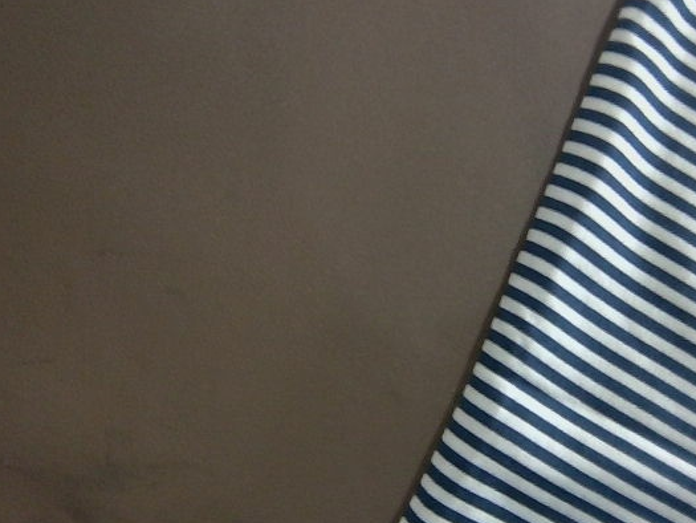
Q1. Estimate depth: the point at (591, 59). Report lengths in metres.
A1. 0.161

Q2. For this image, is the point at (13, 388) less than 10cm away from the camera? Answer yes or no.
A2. No

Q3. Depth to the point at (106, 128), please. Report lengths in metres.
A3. 0.162

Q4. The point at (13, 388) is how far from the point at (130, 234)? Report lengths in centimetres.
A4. 4.9

